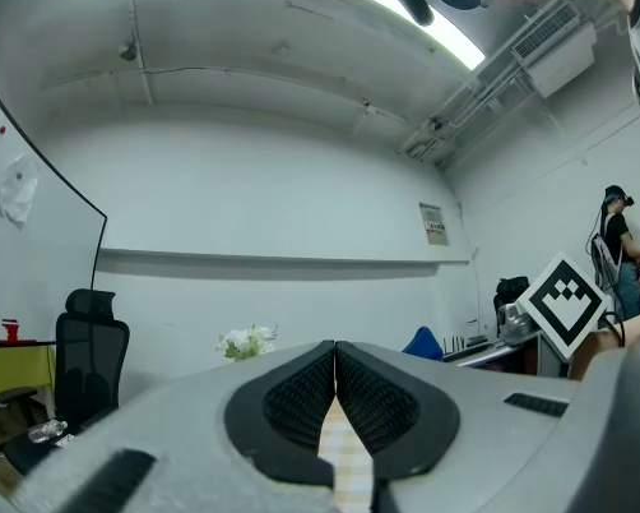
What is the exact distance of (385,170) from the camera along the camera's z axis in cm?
206.9

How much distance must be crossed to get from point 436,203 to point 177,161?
9.593ft

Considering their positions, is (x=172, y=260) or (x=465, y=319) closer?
(x=172, y=260)

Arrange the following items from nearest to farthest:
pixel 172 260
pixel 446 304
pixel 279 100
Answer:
pixel 172 260, pixel 279 100, pixel 446 304

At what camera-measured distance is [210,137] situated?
4.834ft

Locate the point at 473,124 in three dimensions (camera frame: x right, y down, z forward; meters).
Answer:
(2.165, -1.864, 1.897)

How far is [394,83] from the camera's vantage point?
1591mm

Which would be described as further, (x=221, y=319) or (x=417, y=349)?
(x=221, y=319)

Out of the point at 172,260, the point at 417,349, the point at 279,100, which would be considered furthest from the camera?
the point at 279,100

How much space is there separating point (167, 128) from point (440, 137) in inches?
125.89

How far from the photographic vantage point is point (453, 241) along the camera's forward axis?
2.143 m

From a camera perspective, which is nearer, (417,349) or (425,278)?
(417,349)

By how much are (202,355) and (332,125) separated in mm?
2586

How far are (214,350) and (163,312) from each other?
469 millimetres

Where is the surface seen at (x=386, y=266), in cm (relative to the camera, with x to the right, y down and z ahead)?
(66.4, 9.9, 184.1)

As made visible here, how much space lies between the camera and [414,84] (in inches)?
61.85

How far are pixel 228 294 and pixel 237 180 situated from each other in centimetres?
90.9

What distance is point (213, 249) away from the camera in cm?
127.4

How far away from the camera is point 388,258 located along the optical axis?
5.618 feet

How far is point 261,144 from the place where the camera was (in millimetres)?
1620

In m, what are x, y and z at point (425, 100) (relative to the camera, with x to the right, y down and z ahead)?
(1.277, -1.920, 1.743)

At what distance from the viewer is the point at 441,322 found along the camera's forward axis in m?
1.863

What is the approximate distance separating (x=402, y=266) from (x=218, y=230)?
1.730 metres
